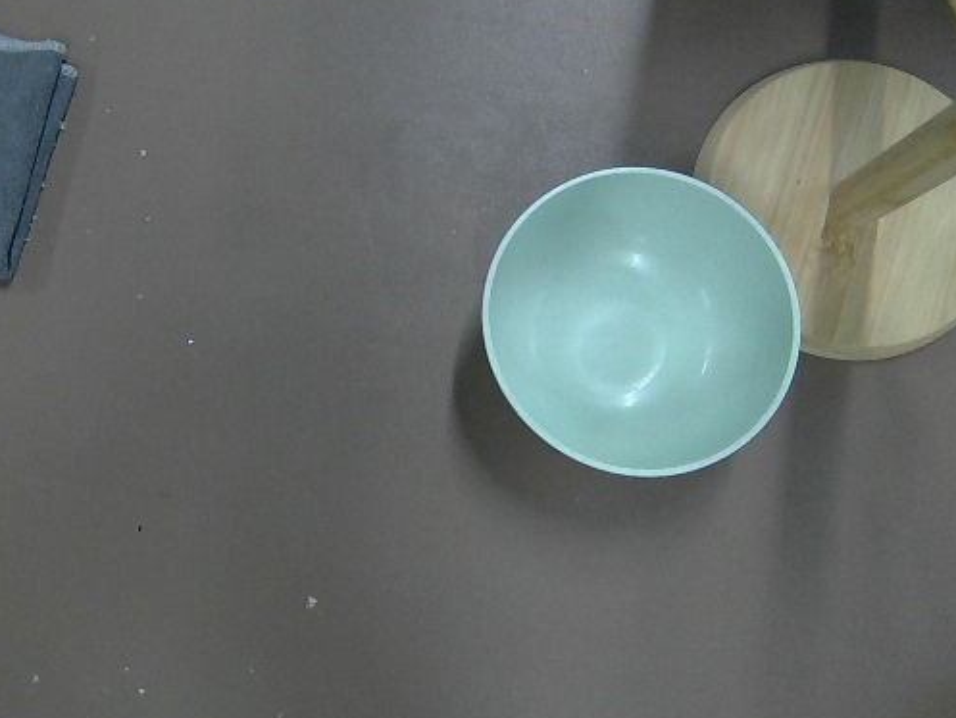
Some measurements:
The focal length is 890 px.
Side to side, the width of the green bowl at (x=641, y=326) is about 0.132 m.
The vector from the wooden stand at (x=855, y=162) to the green bowl at (x=641, y=326) has a length of 0.134 m.
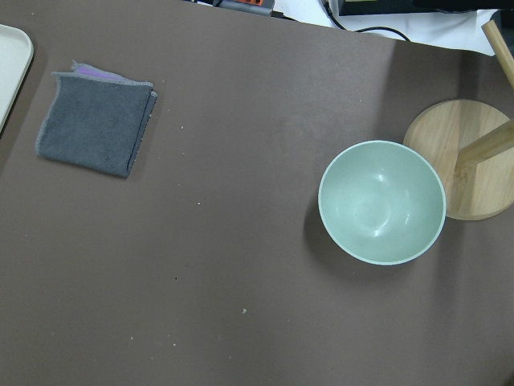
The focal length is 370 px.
Side to side, the width of the grey cloth at (x=93, y=126) is about 0.126 m.
The vector from the wooden stand at (x=464, y=137) to the grey cloth at (x=93, y=126) has a length of 0.459 m.
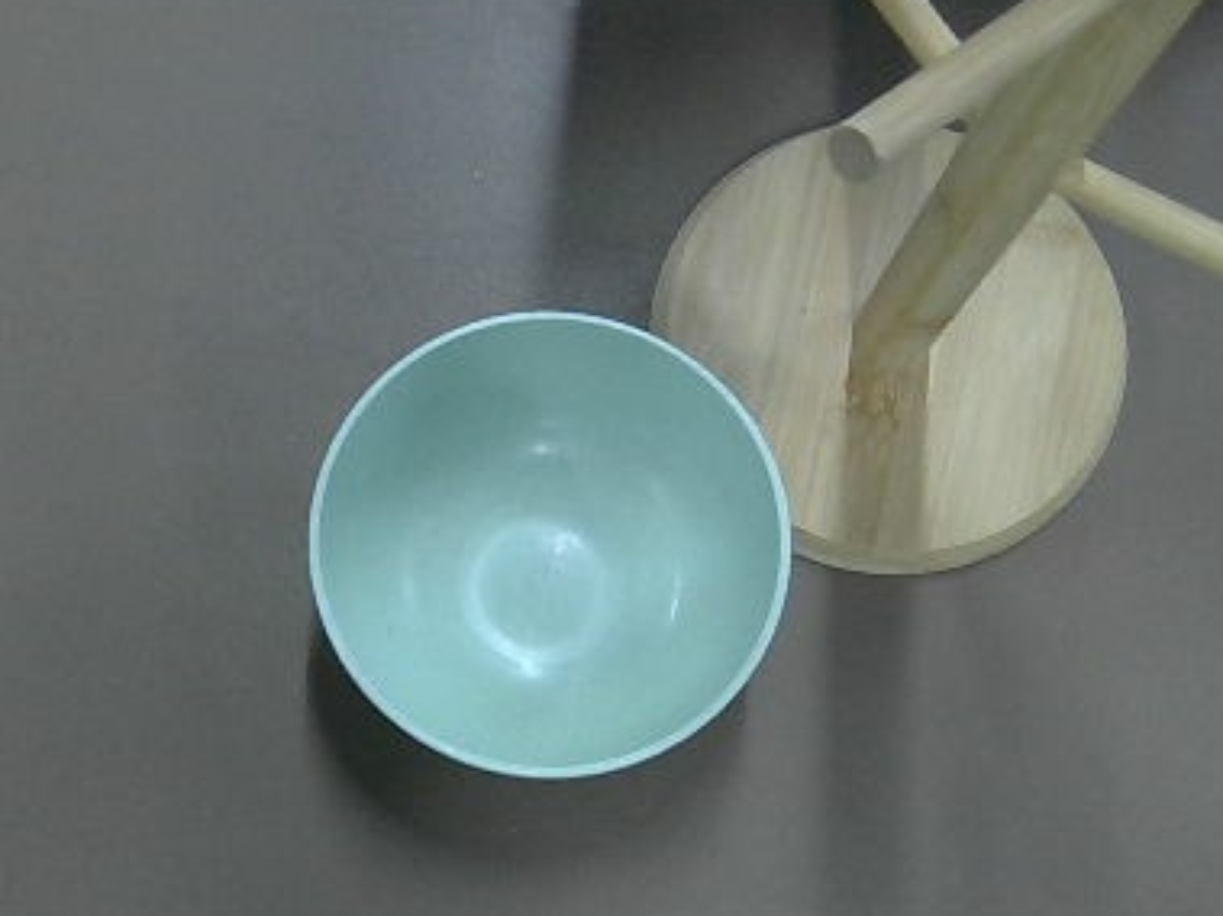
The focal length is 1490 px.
The vector from the wooden stand at (x=892, y=285) to the green bowl at (x=546, y=527) has a length of 0.122 m.
